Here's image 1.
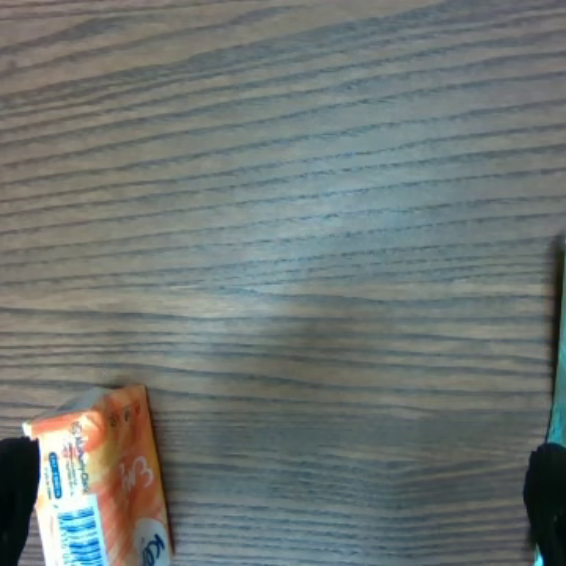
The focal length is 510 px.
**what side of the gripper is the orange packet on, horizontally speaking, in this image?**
Left.

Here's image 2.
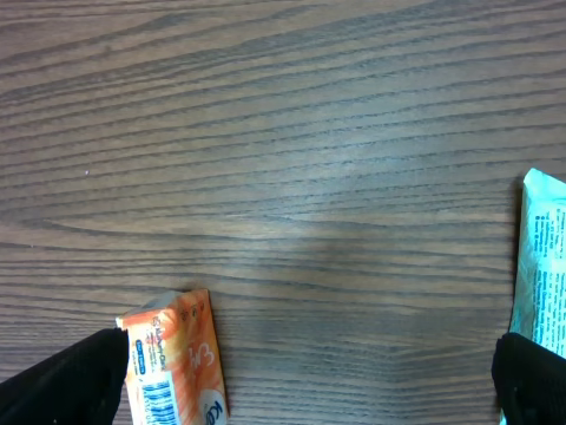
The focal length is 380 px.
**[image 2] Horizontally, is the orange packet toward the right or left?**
Left.

